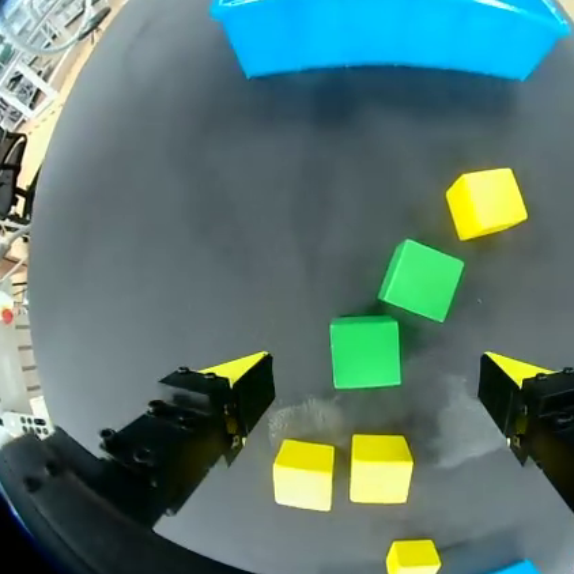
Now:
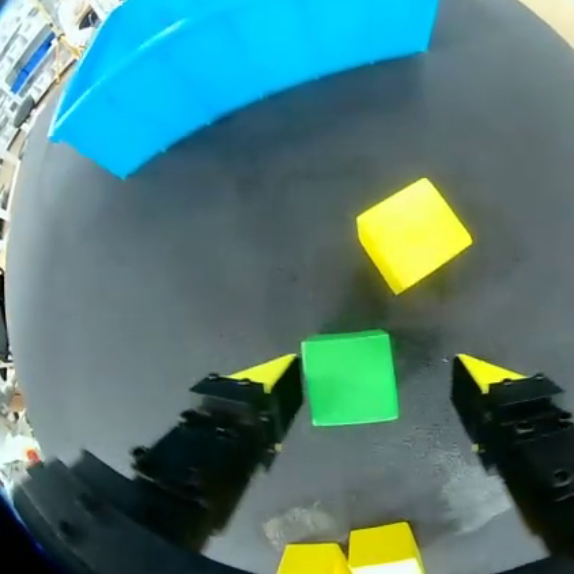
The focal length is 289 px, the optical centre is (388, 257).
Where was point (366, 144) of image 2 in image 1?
[467, 133]
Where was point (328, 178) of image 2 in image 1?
[435, 145]
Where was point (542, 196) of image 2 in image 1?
[572, 215]
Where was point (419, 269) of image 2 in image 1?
[491, 221]
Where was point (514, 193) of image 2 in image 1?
[555, 205]
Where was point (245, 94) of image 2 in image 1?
[384, 57]
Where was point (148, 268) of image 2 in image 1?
[257, 156]
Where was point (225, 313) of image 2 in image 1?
[324, 210]
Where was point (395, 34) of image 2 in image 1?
[507, 61]
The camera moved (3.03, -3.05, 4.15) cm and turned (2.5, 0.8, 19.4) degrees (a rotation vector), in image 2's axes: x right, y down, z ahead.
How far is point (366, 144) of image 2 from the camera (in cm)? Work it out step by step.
Match in image 1: (467, 133)
Lens distortion: too large to triangulate
Estimated depth ~ 13.0 cm
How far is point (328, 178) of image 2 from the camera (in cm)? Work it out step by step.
Match in image 1: (435, 145)
Lens distortion: too large to triangulate
Estimated depth ~ 12.5 cm
